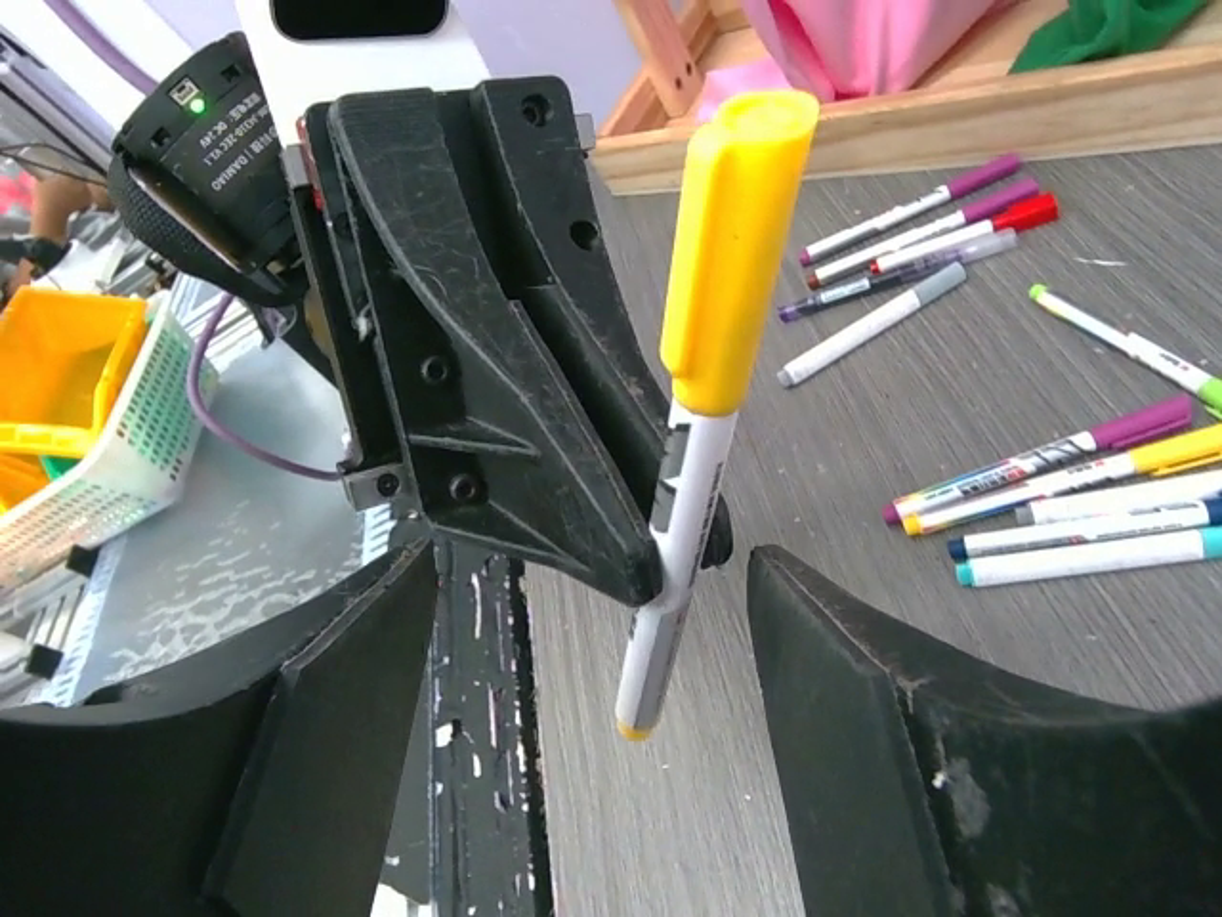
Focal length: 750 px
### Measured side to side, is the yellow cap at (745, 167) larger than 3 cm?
nope

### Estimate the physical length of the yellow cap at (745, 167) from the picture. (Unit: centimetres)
It comes to about 4 cm.

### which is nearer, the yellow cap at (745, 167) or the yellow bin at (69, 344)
Closer: the yellow cap

